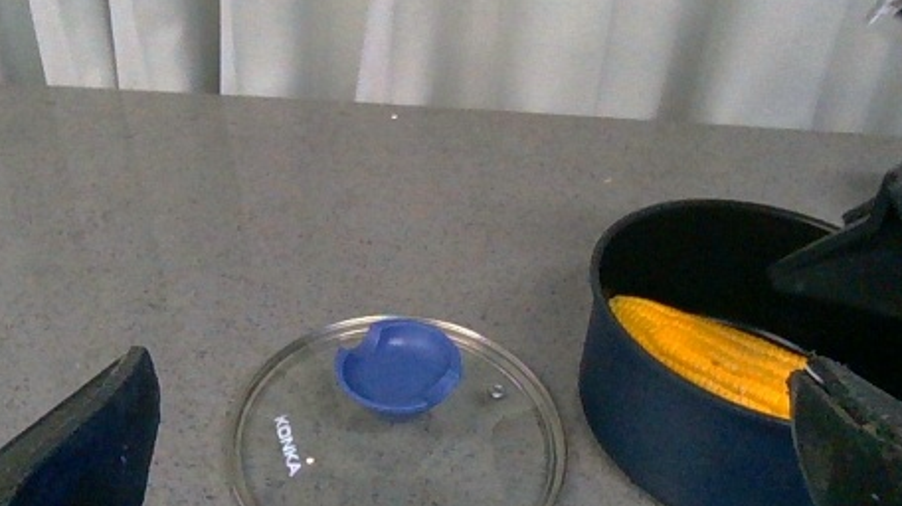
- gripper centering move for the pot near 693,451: 122 mm to the right, 191 mm down.
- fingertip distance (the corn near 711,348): 326 mm.
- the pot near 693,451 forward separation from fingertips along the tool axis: 168 mm.
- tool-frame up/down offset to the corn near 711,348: 182 mm down.
